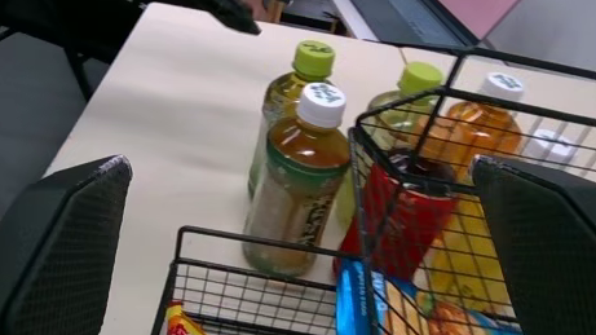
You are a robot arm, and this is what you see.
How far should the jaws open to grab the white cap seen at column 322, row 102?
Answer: 2.7 cm
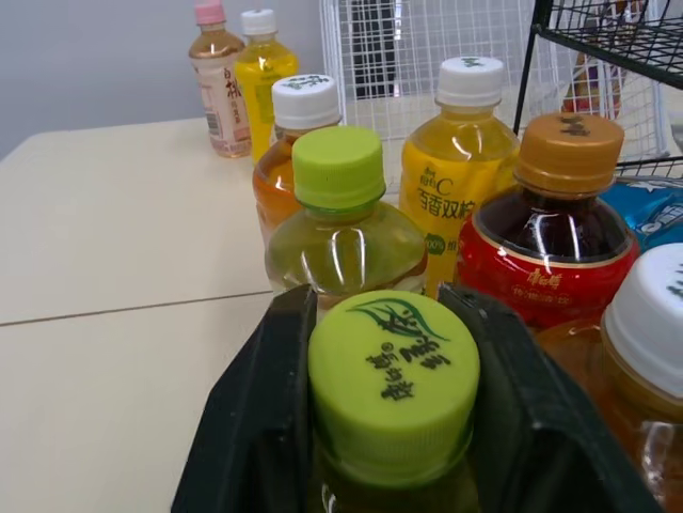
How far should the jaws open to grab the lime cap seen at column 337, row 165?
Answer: 2.7 cm
